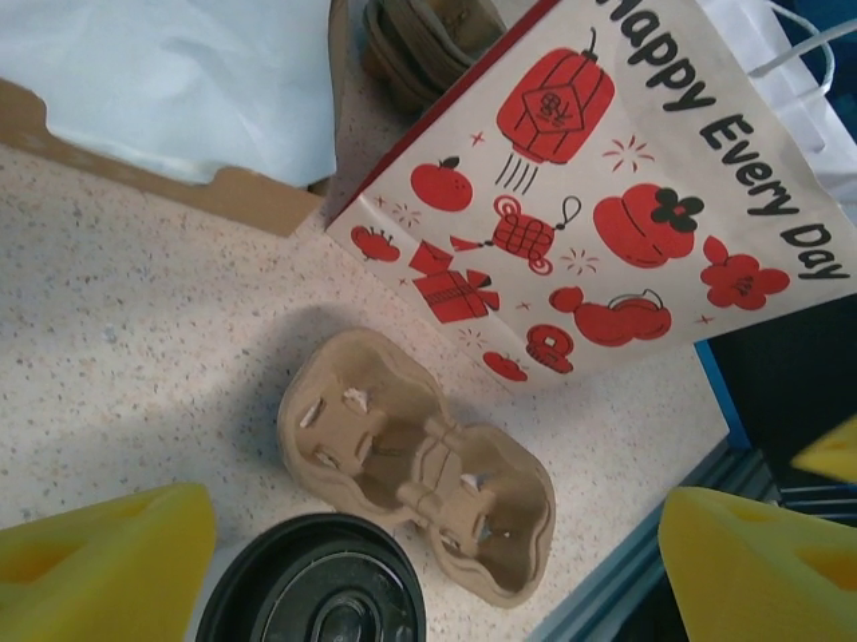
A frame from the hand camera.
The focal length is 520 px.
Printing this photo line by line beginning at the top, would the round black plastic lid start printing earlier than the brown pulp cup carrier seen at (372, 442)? no
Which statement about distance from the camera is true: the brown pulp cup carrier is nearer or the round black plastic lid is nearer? the round black plastic lid is nearer
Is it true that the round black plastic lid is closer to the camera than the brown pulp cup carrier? yes
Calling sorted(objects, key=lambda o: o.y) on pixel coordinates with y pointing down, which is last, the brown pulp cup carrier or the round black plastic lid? the round black plastic lid
